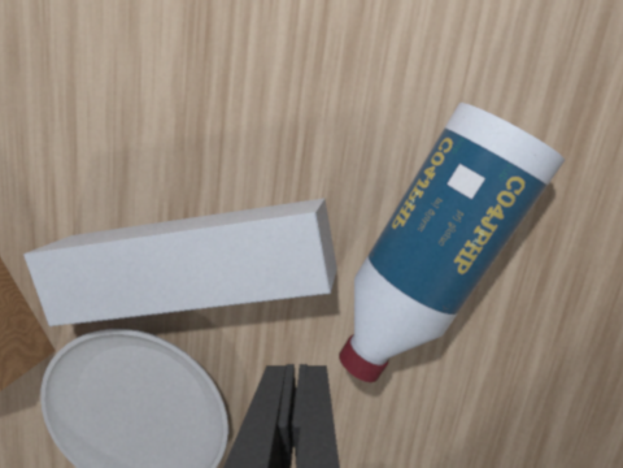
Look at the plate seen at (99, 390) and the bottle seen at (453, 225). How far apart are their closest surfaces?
100 millimetres
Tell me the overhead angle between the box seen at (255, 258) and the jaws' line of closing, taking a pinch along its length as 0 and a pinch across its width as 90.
9 degrees
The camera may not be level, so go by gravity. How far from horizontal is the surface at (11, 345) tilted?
90 degrees
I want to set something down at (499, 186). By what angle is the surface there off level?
3 degrees
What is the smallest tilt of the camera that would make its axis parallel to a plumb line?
18 degrees
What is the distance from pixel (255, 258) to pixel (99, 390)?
195 millimetres
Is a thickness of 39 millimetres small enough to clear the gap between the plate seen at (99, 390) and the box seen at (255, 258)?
No
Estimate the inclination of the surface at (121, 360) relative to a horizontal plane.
0 degrees
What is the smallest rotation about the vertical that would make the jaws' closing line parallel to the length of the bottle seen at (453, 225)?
61 degrees
